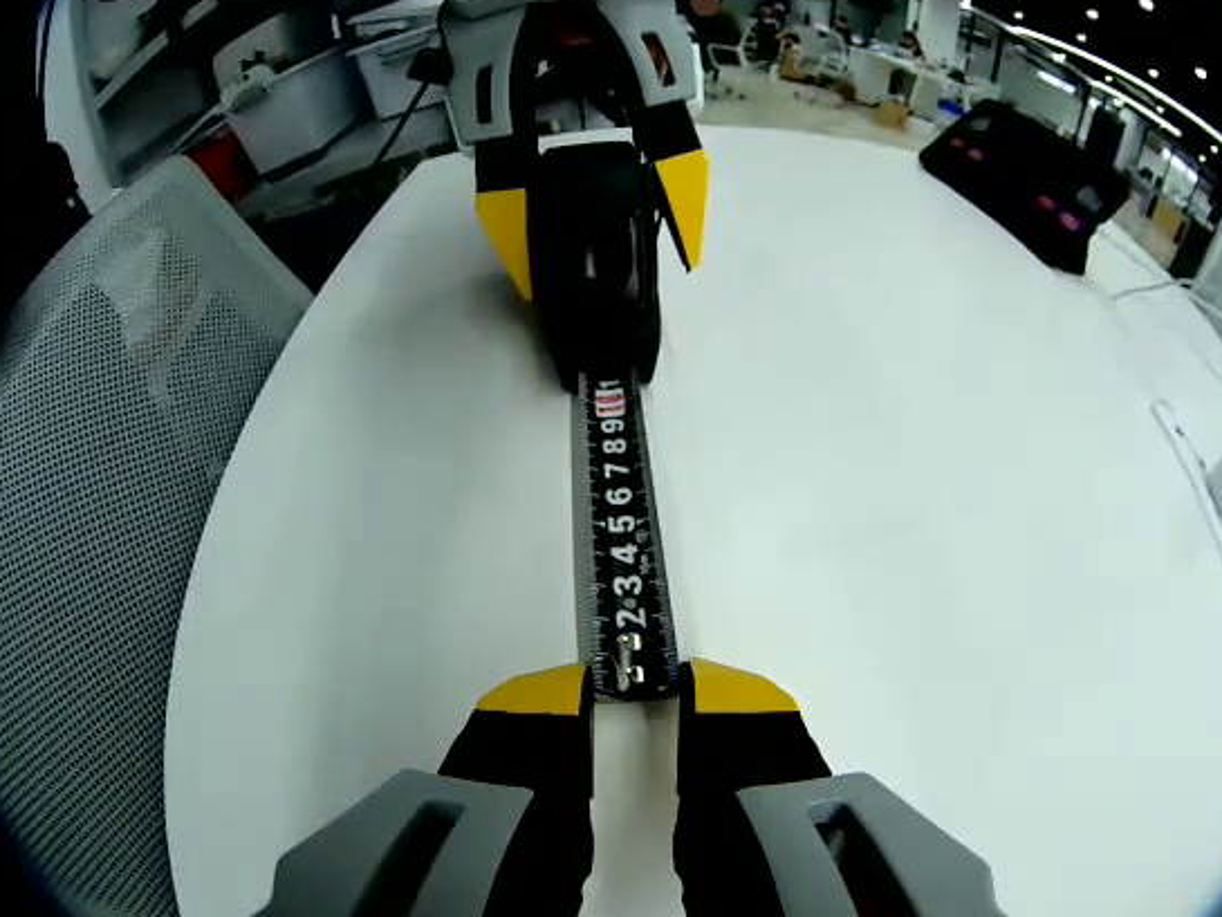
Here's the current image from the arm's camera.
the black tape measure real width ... 2.1 cm.
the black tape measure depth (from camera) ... 12.6 cm.
